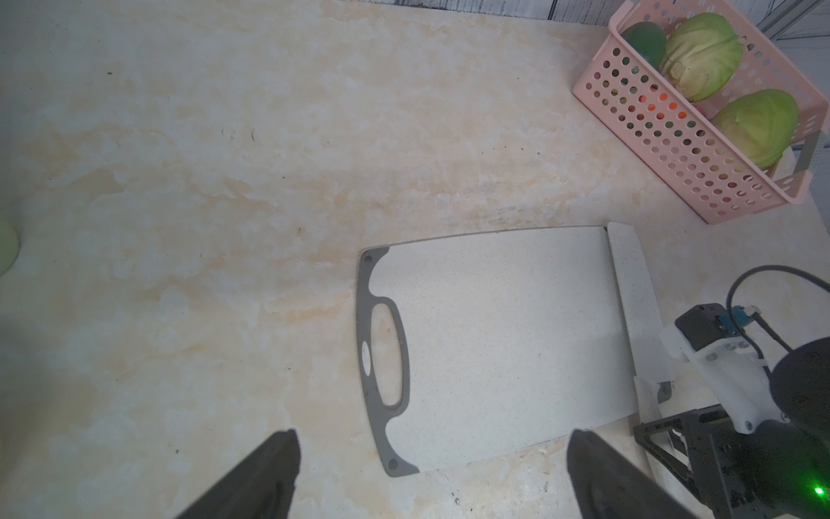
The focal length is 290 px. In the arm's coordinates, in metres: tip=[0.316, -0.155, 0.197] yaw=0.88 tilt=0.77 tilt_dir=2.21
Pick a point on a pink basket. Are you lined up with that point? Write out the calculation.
Pink basket: at (624, 91)
Where the gripper would land, going straight down: (376, 383)
Gap right in the image: about 0.285 m
Gap up in the image: about 0.313 m
Image right, in the arm's axes = (cos(yaw), sin(yaw)) = (cos(0.88), sin(0.88)) = (0.637, 0.771)
Image up, in the arm's axes = (-sin(yaw), cos(yaw)) = (-0.771, 0.637)
Move = gap right * image right + gap up * image up = 0.285 * (0.637, 0.771) + 0.313 * (-0.771, 0.637) = (-0.060, 0.419) m
New position = tip + move = (0.316, -0.155) + (-0.060, 0.419) = (0.256, 0.264) m
Distance to move = sqrt((-0.060)^2 + 0.419^2) = 0.423 m
Lined up (within 0.02 m)? 0.423 >= 0.02, so no
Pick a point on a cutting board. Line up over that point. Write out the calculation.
Cutting board: at (505, 307)
Where the gripper would land, going straight down: (376, 383)
Gap right in the image: about 0.132 m
Gap up in the image: about 0.068 m
Image right, in the arm's axes = (cos(yaw), sin(yaw)) = (cos(0.88), sin(0.88)) = (0.637, 0.771)
Image up, in the arm's axes = (-sin(yaw), cos(yaw)) = (-0.771, 0.637)
Move = gap right * image right + gap up * image up = 0.132 * (0.637, 0.771) + 0.068 * (-0.771, 0.637) = (0.032, 0.145) m
New position = tip + move = (0.316, -0.155) + (0.032, 0.145) = (0.348, -0.010) m
Distance to move = sqrt(0.032^2 + 0.145^2) = 0.148 m
Already lined up (within 0.02 m)? 0.148 >= 0.02, so no
